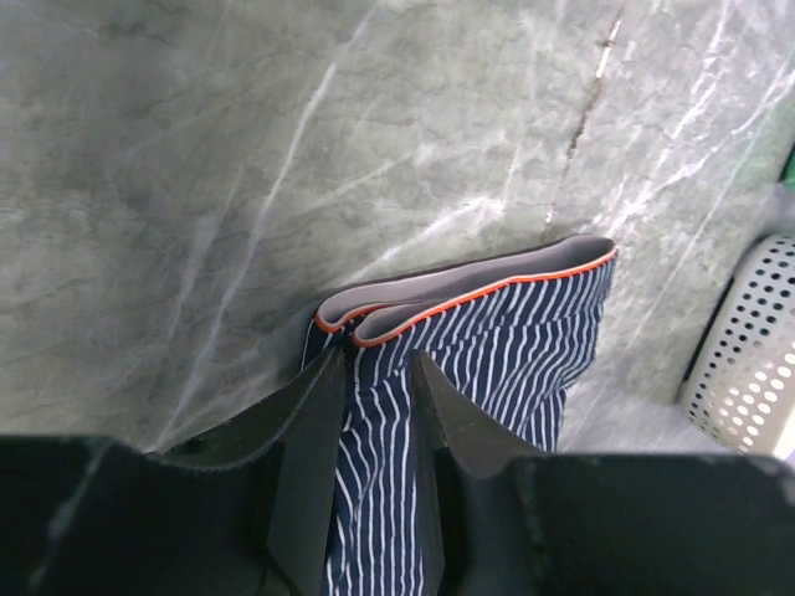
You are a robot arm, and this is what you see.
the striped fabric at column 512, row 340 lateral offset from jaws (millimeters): right by 58
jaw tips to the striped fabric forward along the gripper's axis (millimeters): 47
